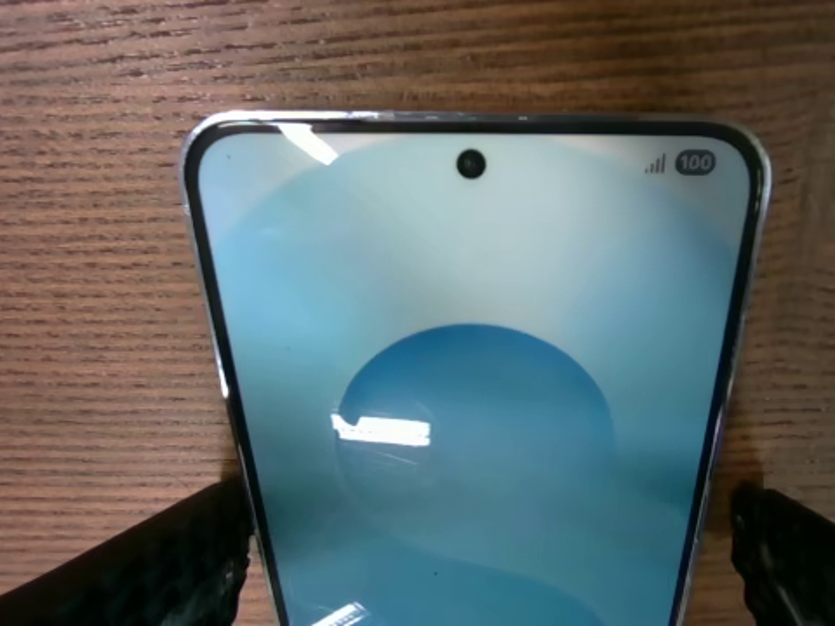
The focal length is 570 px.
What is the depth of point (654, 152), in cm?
7.3
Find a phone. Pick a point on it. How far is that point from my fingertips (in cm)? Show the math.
Where the fingertips would meet: at (494, 514), depth ≈ 9.5 cm
Phone: at (477, 268), depth ≈ 7.8 cm
Ahead = object depth - fingertip depth = 7.8 - 9.5 = -1.7 cm
Right of the fingertips ≈ -0.2 cm
Down from the fingertips ≈ -4.0 cm
Distance = sqrt(ahead^2 + right^2 + down^2) = sqrt((-1.7)^2 + (-0.2)^2 + (-4.0)^2) = 4.4 cm
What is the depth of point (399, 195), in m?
0.074
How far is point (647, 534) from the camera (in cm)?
9.7
